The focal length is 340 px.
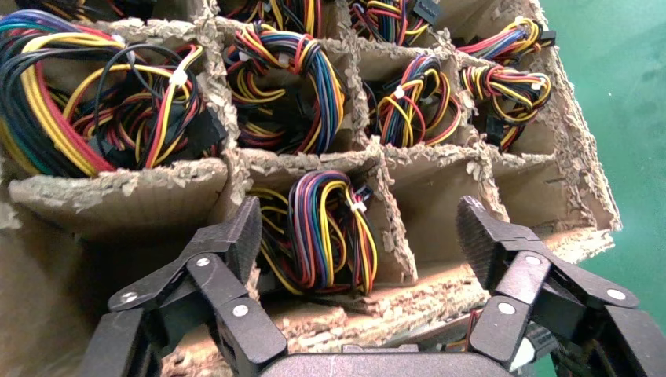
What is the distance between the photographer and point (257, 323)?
0.08 m

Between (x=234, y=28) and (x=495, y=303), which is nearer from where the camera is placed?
(x=495, y=303)

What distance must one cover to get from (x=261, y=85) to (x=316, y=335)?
159 mm

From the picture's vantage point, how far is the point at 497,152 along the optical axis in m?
0.26

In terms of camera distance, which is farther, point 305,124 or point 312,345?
point 305,124

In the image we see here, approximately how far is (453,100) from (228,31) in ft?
0.54

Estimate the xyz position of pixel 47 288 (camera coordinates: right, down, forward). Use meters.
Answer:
(-0.131, 0.044, 0.155)

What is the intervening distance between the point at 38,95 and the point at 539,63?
337mm

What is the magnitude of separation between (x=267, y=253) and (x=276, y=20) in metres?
0.15

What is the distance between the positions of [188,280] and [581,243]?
267 mm

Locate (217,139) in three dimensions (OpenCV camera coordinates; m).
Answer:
(-0.059, -0.027, 0.172)

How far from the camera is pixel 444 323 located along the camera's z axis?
17.7cm

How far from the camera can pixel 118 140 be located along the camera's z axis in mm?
197

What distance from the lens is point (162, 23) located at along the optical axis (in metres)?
0.17

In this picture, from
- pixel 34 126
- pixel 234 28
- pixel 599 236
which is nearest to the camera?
pixel 34 126

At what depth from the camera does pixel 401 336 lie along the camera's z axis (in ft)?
0.54

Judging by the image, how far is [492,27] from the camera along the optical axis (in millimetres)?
319

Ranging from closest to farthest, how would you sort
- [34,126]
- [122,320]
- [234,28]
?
1. [122,320]
2. [34,126]
3. [234,28]

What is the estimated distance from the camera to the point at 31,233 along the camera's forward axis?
14.7 centimetres

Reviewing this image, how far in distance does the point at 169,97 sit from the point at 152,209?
6.3 cm

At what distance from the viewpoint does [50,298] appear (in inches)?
6.17

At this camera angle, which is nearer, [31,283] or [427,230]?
[31,283]

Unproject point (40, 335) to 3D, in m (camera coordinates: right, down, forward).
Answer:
(-0.126, 0.061, 0.145)
